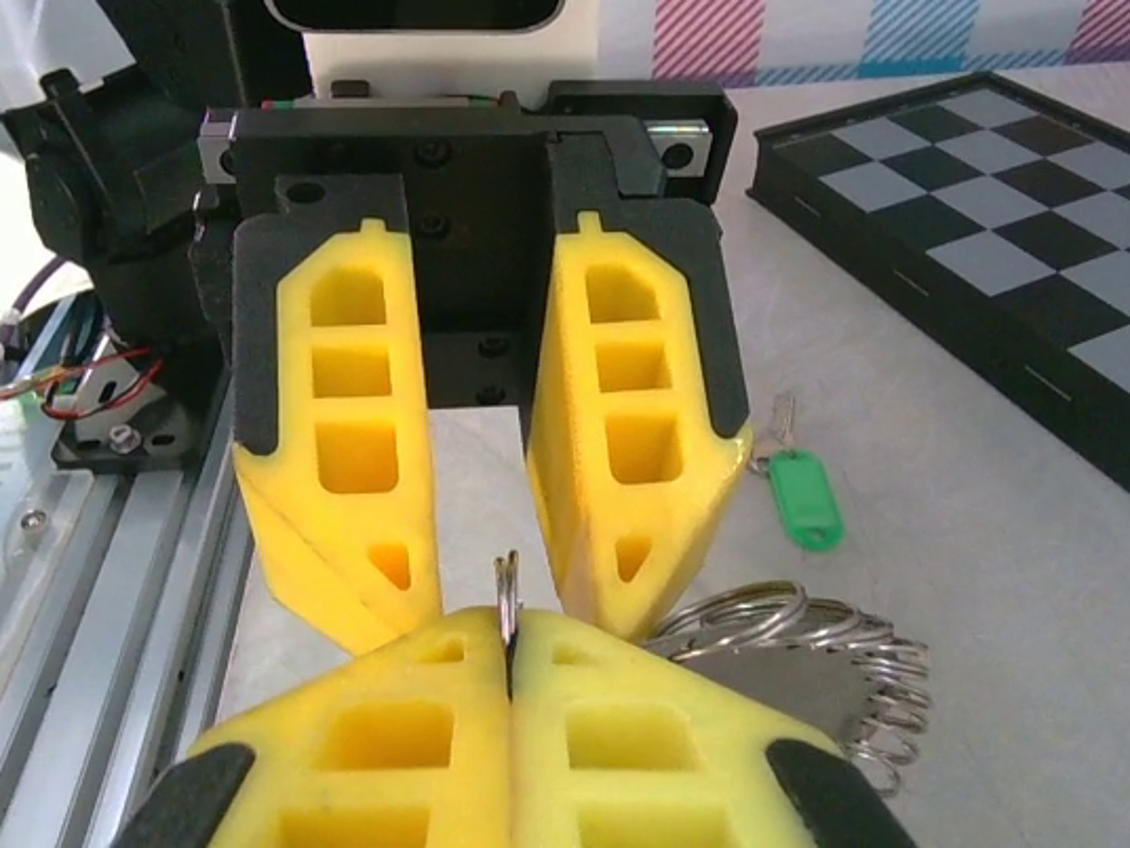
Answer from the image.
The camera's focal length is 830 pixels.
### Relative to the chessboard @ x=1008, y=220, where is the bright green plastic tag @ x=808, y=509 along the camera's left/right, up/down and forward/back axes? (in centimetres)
left 13.0, down 12.7 and back 7.9

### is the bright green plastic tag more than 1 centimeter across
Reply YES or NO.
YES

